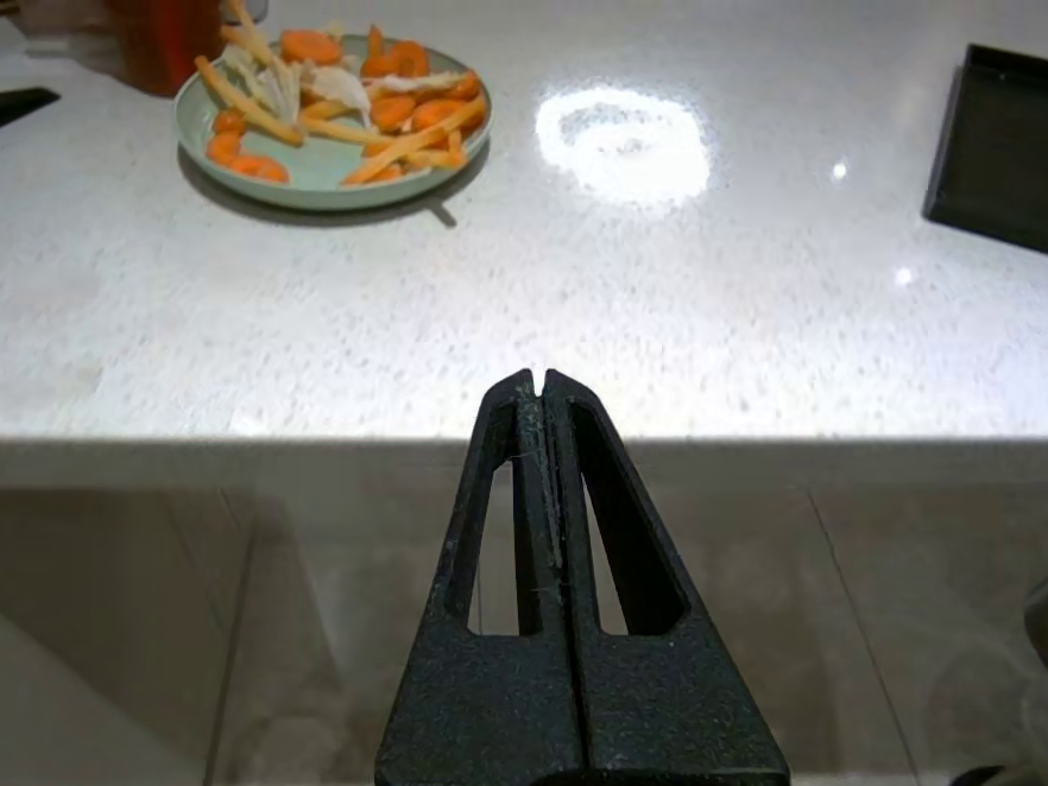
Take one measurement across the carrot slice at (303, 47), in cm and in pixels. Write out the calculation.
True size ≈ 3.8 cm
Endpoints: (281, 47), (340, 47)
Size in pixels = 340 - 281 = 59 px
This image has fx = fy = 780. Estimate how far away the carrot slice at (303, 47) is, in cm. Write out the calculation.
Distance = focal length × true size / size in pixels = 780 × 3.8 / 59 = 50.2 cm
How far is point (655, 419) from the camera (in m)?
0.354
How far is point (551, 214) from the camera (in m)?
0.456
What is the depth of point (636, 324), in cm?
39.6
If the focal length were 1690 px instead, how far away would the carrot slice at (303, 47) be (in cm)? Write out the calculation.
Distance = focal length × true size / size in pixels = 1690 × 3.8 / 59 = 108.8 cm
